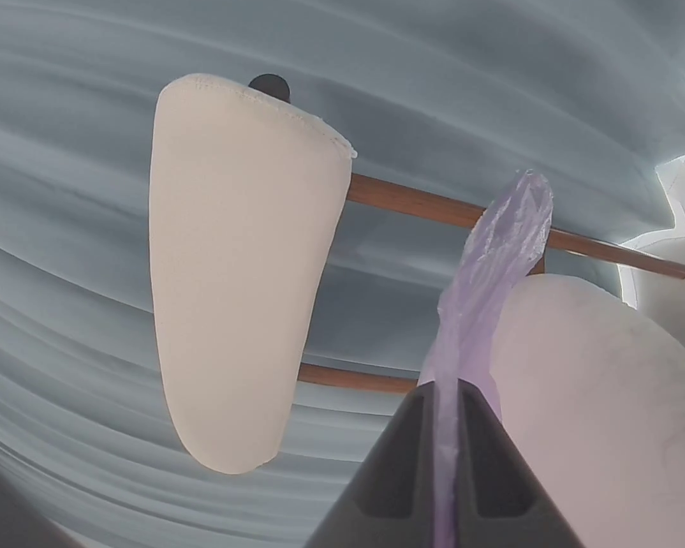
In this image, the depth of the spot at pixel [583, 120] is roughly 39 centimetres.
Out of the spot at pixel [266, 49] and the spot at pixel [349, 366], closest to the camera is the spot at pixel [266, 49].
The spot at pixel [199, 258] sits 27 centimetres from the camera.
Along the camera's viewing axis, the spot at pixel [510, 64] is 34 centimetres out.
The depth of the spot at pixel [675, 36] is 27 centimetres.
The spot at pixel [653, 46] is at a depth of 29 centimetres.
